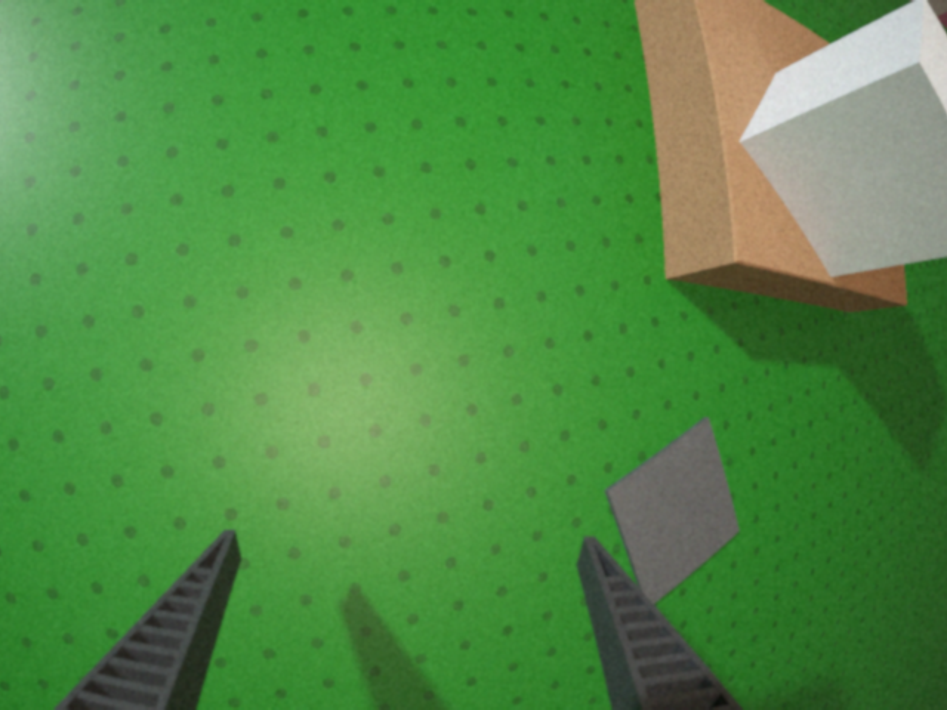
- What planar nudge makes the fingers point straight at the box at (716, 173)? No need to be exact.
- right by 0.11 meters; up by 0.08 meters
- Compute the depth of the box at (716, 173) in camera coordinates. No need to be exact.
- 0.17 meters
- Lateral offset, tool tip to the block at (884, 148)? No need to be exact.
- right by 0.15 meters
